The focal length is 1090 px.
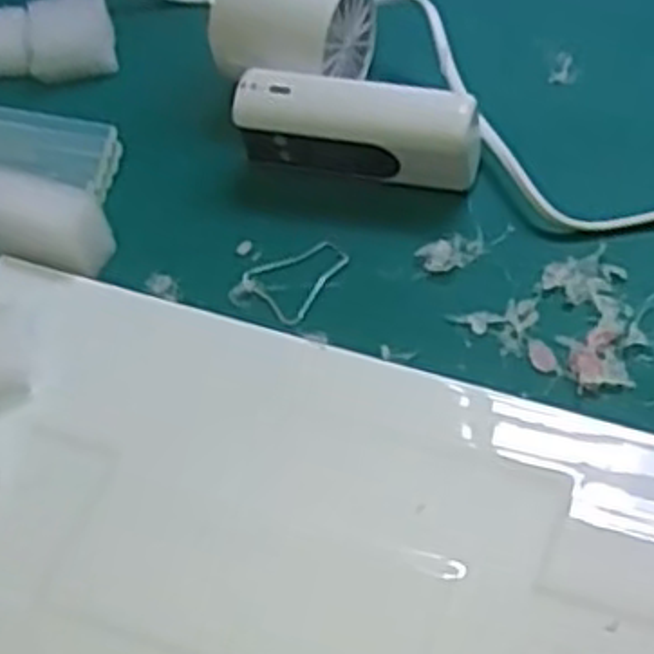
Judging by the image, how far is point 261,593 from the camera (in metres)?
0.357

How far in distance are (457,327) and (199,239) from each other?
0.382 feet

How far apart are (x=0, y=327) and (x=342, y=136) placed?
15.0cm

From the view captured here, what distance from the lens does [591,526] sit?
1.157ft

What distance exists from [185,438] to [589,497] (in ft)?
0.476

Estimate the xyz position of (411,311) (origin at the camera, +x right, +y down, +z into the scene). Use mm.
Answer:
(33, -6, 424)

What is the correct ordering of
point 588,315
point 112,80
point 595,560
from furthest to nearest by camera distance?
1. point 112,80
2. point 588,315
3. point 595,560

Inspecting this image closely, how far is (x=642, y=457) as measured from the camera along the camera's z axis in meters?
0.368

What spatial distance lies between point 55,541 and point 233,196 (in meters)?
0.167

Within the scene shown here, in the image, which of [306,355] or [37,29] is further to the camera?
[37,29]

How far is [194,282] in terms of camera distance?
448mm

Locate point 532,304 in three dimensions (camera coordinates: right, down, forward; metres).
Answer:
(0.079, -0.009, 0.418)

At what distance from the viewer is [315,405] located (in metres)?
0.399

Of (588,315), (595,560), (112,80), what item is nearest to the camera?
(595,560)

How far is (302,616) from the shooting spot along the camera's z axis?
0.349m

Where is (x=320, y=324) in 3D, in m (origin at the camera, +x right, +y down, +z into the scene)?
(-0.002, -0.001, 0.424)

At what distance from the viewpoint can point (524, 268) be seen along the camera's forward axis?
42.8 centimetres

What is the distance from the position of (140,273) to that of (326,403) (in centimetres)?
10.4

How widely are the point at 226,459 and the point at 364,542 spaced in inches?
2.38

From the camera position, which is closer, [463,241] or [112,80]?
[463,241]

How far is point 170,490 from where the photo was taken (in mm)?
385

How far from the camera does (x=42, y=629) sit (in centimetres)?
36.0

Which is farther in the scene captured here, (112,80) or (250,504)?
(112,80)
